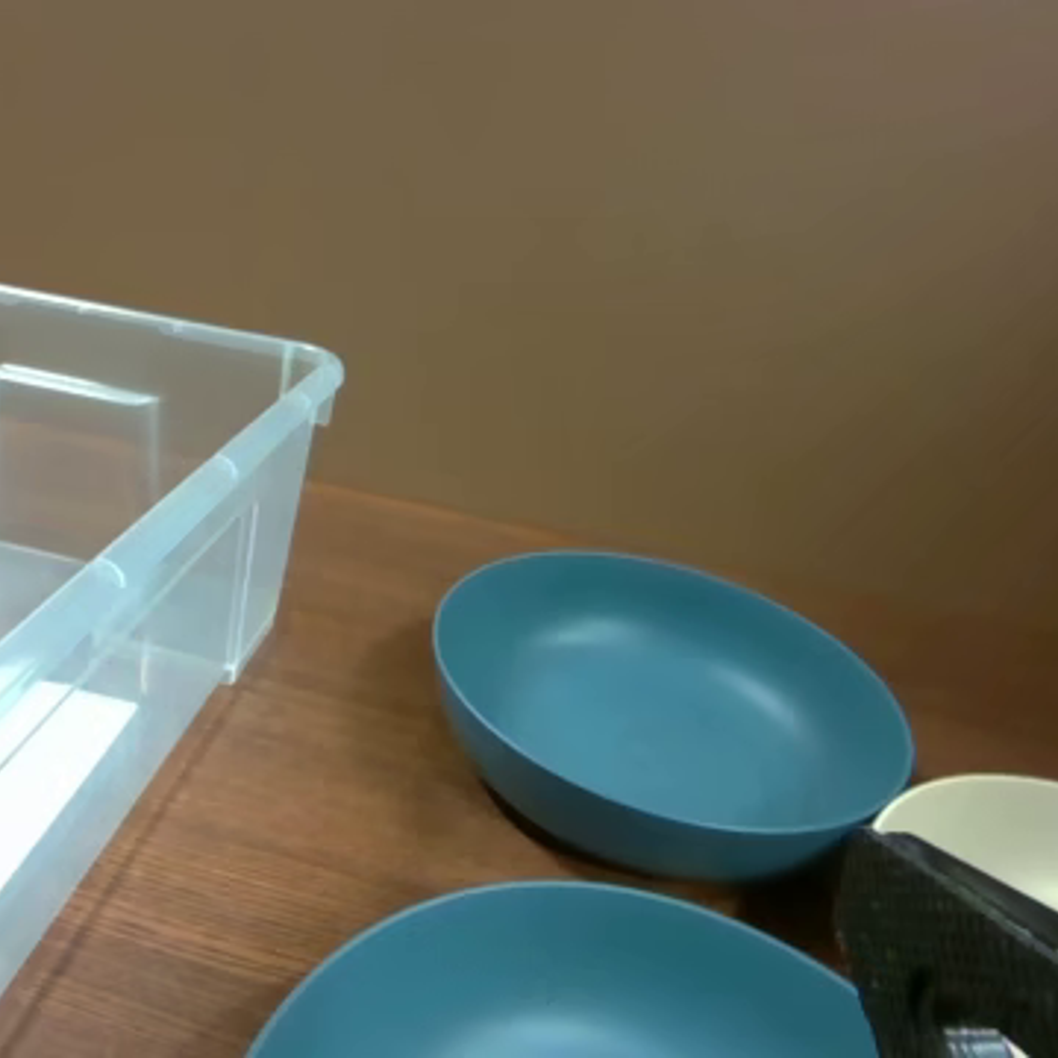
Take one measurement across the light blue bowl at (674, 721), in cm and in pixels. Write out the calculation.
True span ≈ 18.9 cm
Edges: (433, 633), (882, 801)
Span in pixels = √((882 - 433)² + (801 - 633)²) = 479 px
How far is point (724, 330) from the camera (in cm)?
55.8
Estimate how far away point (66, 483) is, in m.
0.49
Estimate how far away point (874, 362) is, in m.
0.55
